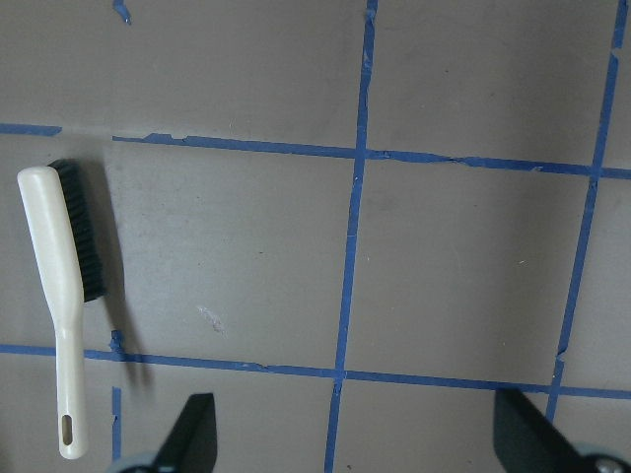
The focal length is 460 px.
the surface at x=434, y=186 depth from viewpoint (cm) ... 46.4
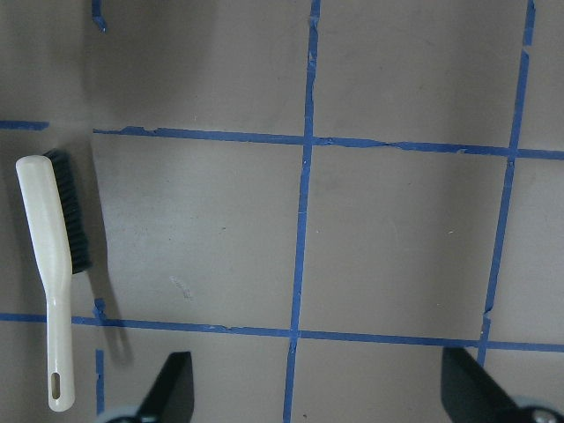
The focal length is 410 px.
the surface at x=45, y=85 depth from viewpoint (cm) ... 46.7
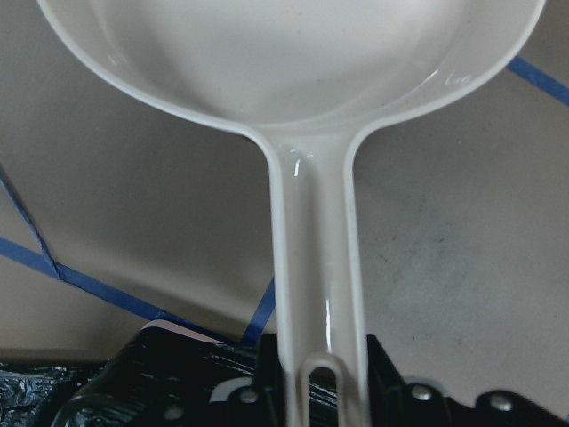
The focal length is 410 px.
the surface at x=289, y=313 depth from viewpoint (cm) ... 13.5
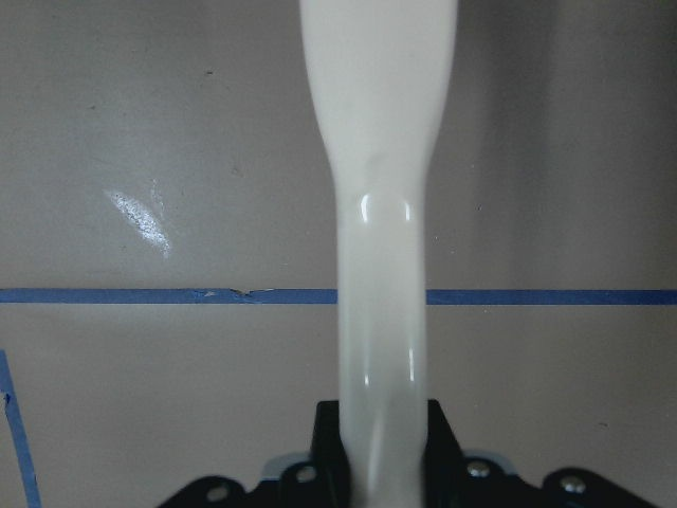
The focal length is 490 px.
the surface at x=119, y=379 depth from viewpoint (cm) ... 32.4
